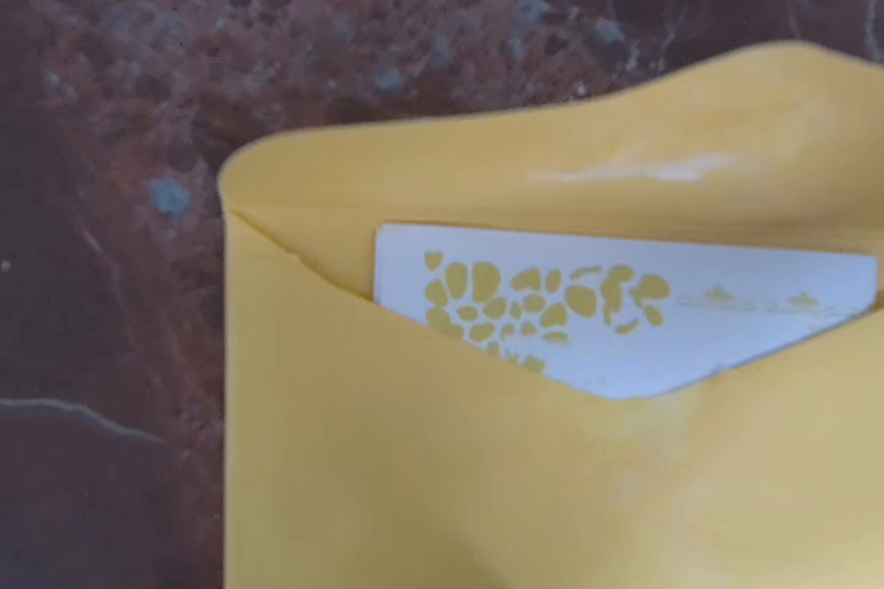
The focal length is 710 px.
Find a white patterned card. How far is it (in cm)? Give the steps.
Pixel: (627, 313)
Opposite edges: (375, 300), (813, 331)
Size in the image = √((813 − 375)² + (331 − 300)²) = 439 px
Physical size ≈ 6.3 cm
Distance = focal length × physical size ÷ size in the image = 710 × 6.3 ÷ 439 = 10.2 cm
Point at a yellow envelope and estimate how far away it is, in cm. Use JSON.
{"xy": [596, 575], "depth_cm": 10.1}
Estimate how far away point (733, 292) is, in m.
0.100
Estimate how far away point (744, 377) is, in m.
0.101
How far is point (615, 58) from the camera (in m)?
0.101
